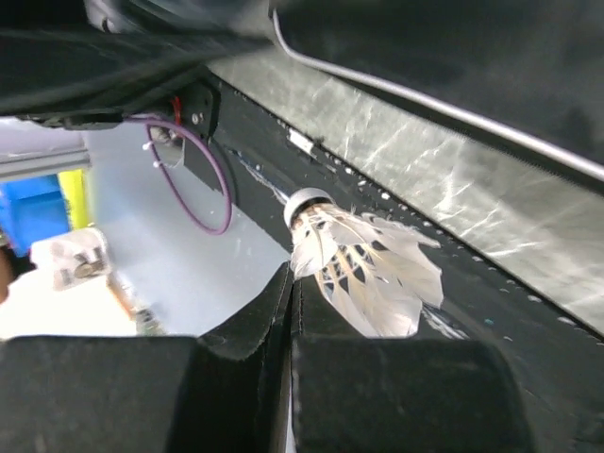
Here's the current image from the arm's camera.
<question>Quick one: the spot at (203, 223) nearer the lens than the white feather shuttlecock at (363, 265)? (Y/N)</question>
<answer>N</answer>
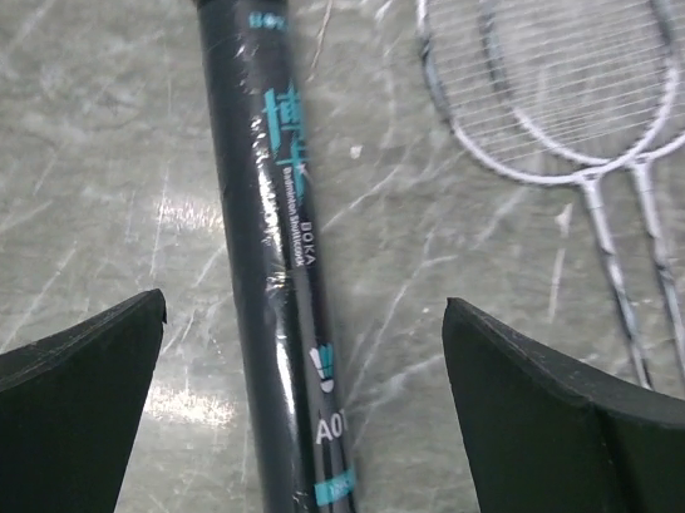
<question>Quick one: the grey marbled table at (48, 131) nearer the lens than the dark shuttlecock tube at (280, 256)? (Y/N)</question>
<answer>N</answer>
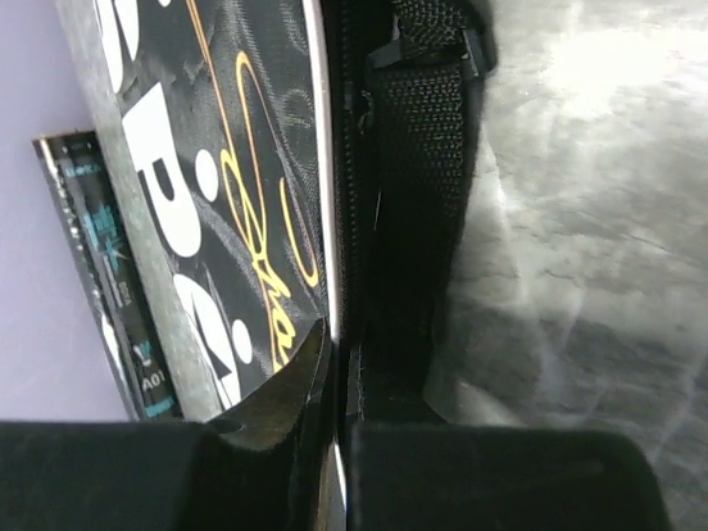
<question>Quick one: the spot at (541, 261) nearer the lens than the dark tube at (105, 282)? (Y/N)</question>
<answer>Y</answer>
